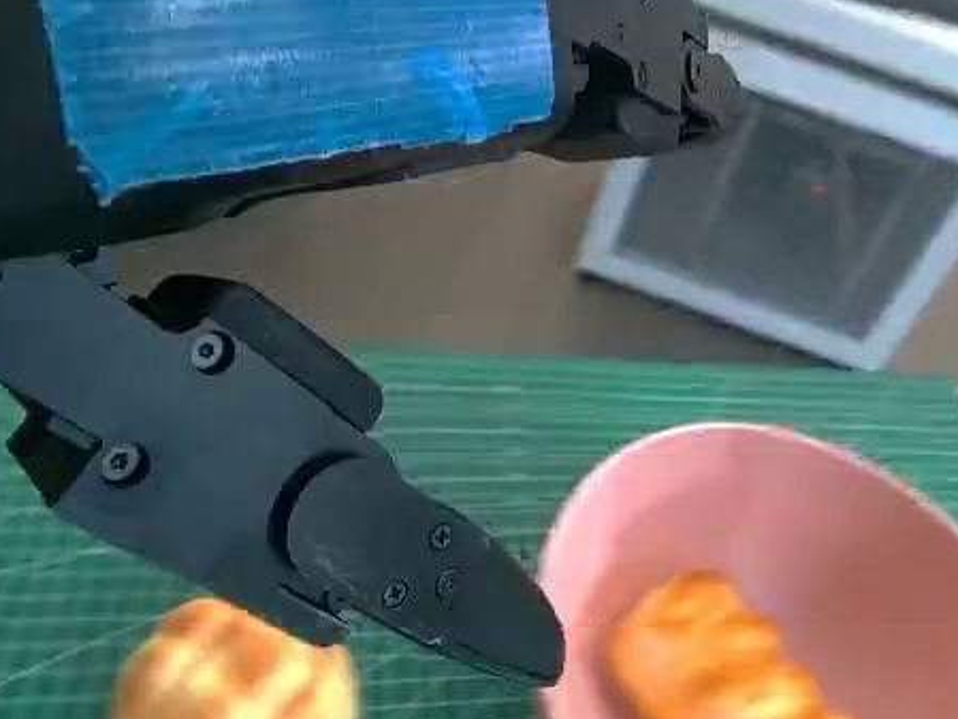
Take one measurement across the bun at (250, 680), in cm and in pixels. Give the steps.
Physical span: about 7.5 cm
Edge pixels: (118, 680), (355, 680)
Span in the image = 355 - 118 = 237 px
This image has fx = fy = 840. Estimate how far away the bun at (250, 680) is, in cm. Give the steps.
Depth = focal length * physical span / span in the image = 840 * 7.5 / 237 = 26.6 cm
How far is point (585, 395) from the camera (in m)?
0.473
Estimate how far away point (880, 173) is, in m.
1.387
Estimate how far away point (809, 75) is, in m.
1.046
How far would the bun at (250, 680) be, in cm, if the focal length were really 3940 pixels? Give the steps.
Depth = focal length * physical span / span in the image = 3940 * 7.5 / 237 = 124.7 cm
